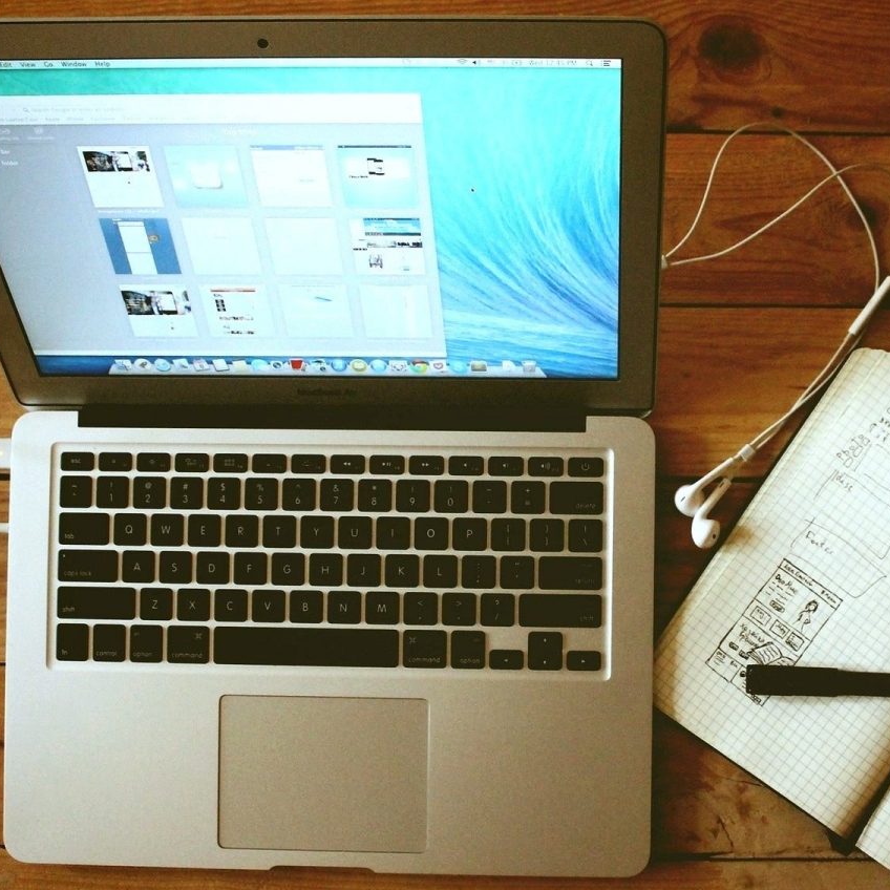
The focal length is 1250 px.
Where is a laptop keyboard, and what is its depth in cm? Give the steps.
Pixel: (330, 557)
Endpoints: (58, 557), (601, 563)
Span in pixels = √((601 - 58)² + (563 - 557)²) = 543 px
True span ≈ 26.4 cm
Distance from the camera = focal length · true span / span in pixels = 1250 · 26.4 / 543 = 60.8 cm
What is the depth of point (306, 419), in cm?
61.4
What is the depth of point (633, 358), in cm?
58.5
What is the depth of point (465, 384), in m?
0.599
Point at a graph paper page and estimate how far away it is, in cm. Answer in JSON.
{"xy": [859, 577], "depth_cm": 62.2}
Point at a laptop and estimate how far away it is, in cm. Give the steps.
Pixel: (313, 429)
Endpoints: (235, 24), (404, 870)
Span in pixels = √((404 - 235)² + (870 - 24)²) = 863 px
True span ≈ 41.5 cm
Distance from the camera = focal length · true span / span in pixels = 1250 · 41.5 / 863 = 60.1 cm
